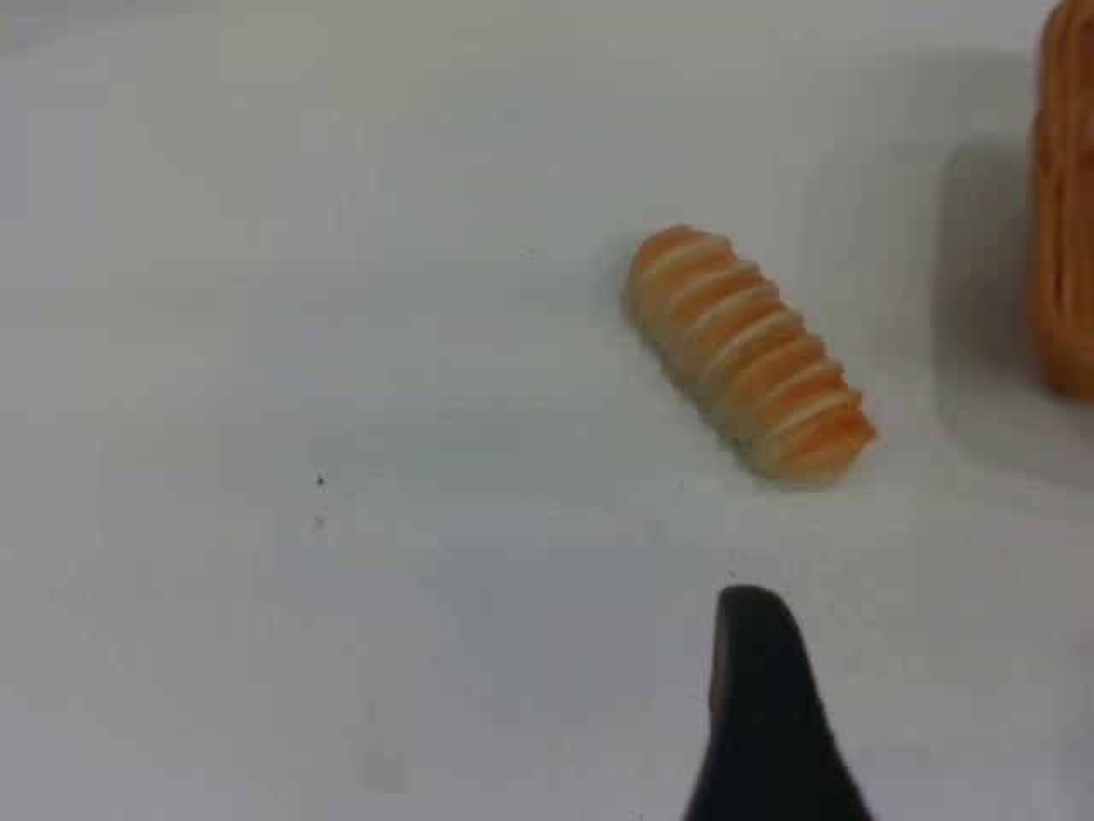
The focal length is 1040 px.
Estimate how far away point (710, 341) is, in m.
0.480
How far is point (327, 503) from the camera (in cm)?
47.9
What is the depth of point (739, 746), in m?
0.091
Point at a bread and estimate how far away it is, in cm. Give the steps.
Pixel: (739, 351)
Endpoints: (646, 240), (842, 473)
Apparent span = √((842 − 646)² + (473 − 240)²) = 304 px
True span ≈ 14.6 cm
Distance from the camera = focal length × true span / apparent span = 1040 × 14.6 / 304 = 49.9 cm
